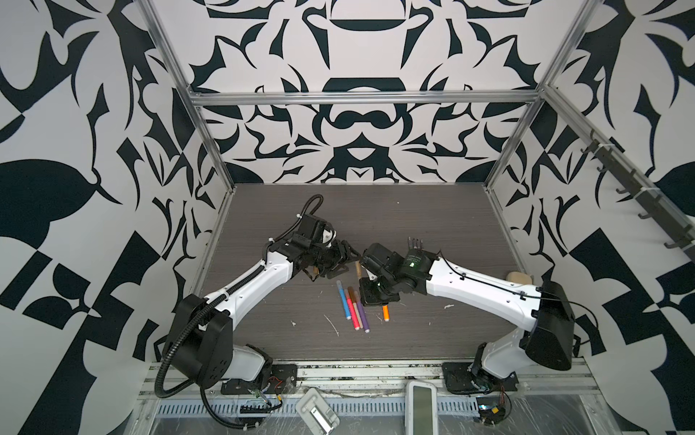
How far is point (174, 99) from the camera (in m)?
0.89
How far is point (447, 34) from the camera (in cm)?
81.3
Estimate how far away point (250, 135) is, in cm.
108.3
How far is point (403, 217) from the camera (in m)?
1.12
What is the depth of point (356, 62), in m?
0.88
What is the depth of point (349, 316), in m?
0.86
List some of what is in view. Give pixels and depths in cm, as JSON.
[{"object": "brown capped cream pen", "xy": [351, 290], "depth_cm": 91.6}, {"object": "white rectangular tablet device", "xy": [421, 400], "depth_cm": 68.2}, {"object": "white clamp bracket", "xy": [312, 406], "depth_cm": 69.2}, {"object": "blue highlighter pen", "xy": [348, 315], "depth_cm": 85.7}, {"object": "pink red highlighter pen", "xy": [354, 319], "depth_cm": 84.8}]
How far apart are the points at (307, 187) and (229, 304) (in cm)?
83.9
